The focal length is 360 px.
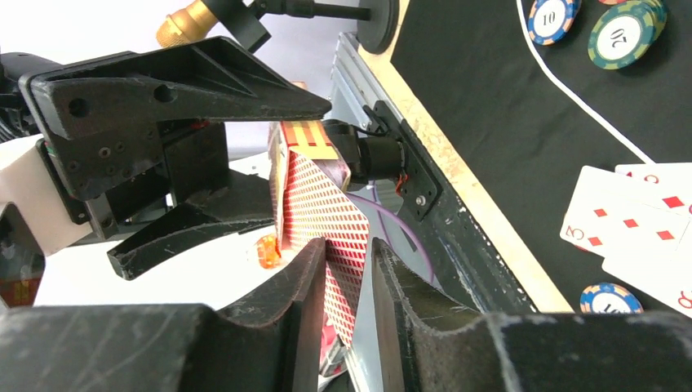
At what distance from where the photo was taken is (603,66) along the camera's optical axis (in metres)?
0.247

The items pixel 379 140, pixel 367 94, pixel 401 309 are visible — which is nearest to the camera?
pixel 401 309

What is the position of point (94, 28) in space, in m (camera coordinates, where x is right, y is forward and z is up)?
(-0.383, 0.519, 0.255)

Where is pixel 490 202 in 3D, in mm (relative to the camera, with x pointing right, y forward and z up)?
(150, 385, -1)

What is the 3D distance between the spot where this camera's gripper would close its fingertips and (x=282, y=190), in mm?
56

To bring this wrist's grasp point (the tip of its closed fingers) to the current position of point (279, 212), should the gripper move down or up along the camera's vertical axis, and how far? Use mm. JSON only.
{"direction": "up", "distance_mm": 20}

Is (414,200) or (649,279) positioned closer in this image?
(649,279)

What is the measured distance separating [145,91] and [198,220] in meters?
0.084

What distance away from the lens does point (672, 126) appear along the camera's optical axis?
231 mm

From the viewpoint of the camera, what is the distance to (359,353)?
755mm

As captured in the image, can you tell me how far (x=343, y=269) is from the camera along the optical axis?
137mm

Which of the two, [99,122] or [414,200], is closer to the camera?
[99,122]

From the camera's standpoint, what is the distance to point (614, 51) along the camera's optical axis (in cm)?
23.9

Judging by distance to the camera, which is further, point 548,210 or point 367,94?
point 367,94

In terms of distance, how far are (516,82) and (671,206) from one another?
0.165 m

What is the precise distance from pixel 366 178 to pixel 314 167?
326mm

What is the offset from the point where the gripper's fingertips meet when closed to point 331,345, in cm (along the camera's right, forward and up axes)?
(-4.9, 71.4, -32.7)

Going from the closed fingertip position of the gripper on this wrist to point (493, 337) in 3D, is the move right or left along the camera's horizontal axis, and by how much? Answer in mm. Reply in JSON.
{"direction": "right", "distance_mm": 16}

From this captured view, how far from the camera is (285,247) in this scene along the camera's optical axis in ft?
0.615

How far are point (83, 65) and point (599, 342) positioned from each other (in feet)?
0.643

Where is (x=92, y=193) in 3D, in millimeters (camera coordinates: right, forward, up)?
(-127, 172, 3)

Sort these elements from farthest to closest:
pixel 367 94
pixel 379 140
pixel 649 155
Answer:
pixel 367 94 > pixel 379 140 > pixel 649 155

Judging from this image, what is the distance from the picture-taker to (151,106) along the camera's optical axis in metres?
0.158

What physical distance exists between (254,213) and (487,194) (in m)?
0.267

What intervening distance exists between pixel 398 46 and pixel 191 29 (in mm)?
276

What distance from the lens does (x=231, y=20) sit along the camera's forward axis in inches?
17.91

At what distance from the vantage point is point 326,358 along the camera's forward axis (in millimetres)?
898
